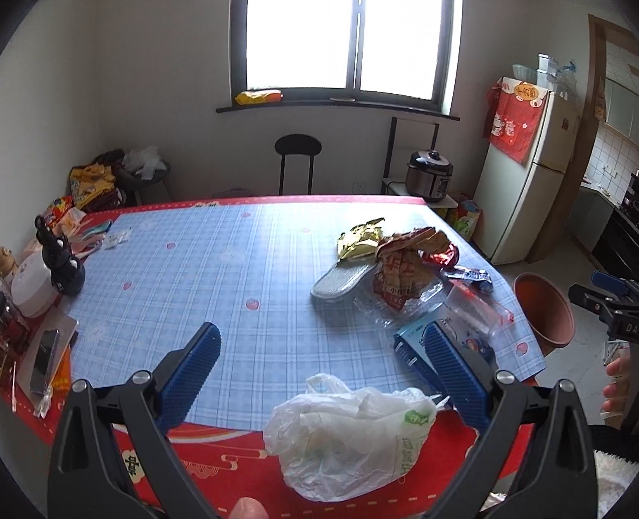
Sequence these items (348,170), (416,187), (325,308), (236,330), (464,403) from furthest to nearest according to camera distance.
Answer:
(348,170) > (416,187) > (325,308) > (236,330) > (464,403)

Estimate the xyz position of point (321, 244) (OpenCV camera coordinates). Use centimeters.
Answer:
(0.5, -3.5, 58.9)

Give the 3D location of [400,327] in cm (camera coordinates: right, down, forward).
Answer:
(14.2, 12.1, 42.3)

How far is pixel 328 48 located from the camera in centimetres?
111.9

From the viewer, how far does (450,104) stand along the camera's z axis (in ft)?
4.43

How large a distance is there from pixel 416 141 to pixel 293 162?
84.2 cm

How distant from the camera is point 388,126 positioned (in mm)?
1397

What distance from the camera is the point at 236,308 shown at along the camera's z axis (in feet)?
1.46

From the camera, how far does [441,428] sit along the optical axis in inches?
11.08

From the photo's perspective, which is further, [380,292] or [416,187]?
[416,187]

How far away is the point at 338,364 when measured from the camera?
1.218ft

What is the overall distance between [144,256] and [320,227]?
464 mm

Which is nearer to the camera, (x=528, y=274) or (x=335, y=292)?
(x=335, y=292)

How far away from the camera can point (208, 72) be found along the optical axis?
96.3 cm

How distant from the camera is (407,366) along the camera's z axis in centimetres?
36.7

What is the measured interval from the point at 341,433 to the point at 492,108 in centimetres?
202.3

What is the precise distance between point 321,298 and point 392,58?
1.64 metres

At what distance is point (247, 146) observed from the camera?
1302 millimetres

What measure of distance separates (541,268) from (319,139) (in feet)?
7.01

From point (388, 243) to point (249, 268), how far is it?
0.29 m

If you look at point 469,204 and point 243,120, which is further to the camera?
point 469,204

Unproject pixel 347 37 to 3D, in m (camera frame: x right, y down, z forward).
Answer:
(0.159, -1.322, 1.075)

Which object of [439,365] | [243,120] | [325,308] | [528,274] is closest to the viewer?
[439,365]
